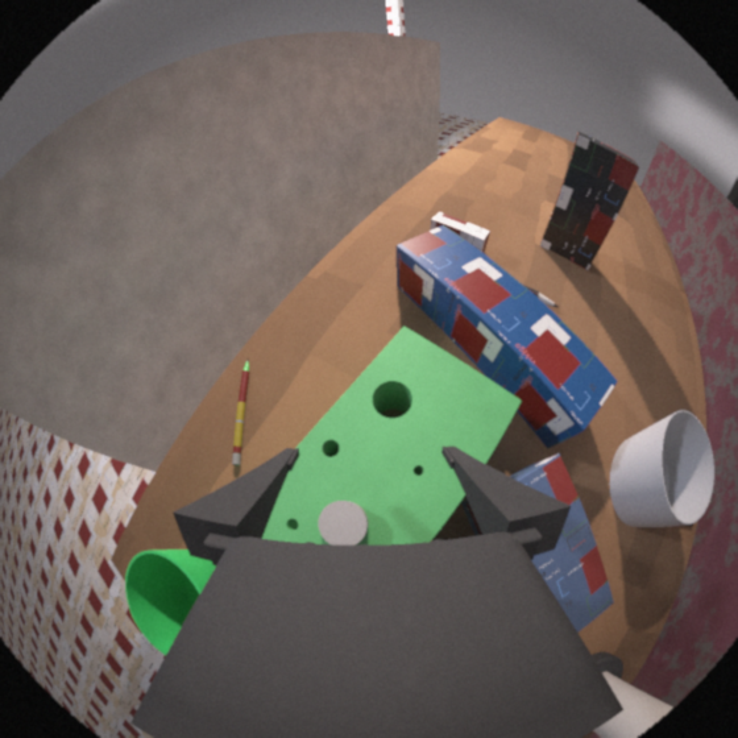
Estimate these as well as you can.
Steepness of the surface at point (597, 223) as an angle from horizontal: 90°
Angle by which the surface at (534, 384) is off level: 89°
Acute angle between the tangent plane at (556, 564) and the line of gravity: 90°
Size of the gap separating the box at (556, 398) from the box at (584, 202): 18 cm
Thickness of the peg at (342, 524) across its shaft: 3 cm
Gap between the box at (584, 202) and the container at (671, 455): 26 cm
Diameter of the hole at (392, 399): 3 cm
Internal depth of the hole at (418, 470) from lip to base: 1 cm
